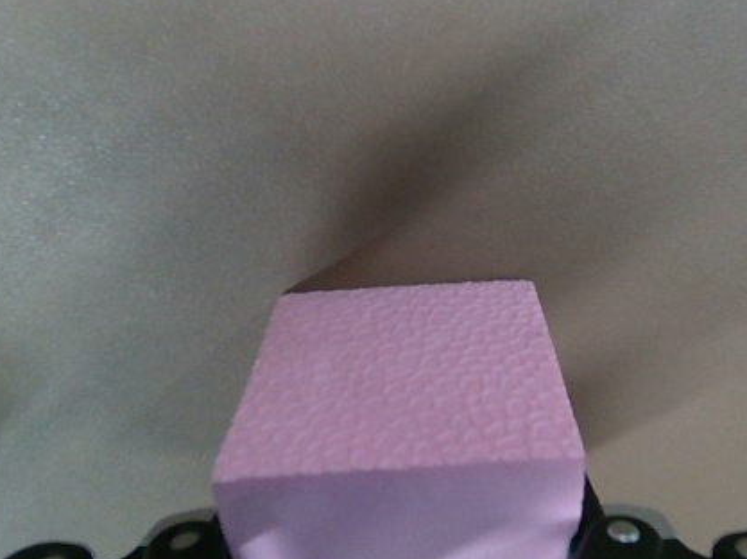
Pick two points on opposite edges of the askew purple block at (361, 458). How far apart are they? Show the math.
Actual size ~ 5.6 cm
Endpoints: (219, 458), (583, 458)
Apparent size = 583 - 219 = 364 px
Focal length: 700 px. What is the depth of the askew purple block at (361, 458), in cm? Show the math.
Depth = focal length * actual size / apparent size = 700 * 5.6 / 364 = 10.8 cm
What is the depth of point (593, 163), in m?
0.15
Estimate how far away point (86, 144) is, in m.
0.14
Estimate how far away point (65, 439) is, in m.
0.17
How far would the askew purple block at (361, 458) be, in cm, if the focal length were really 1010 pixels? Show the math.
Depth = focal length * actual size / apparent size = 1010 * 5.6 / 364 = 15.5 cm
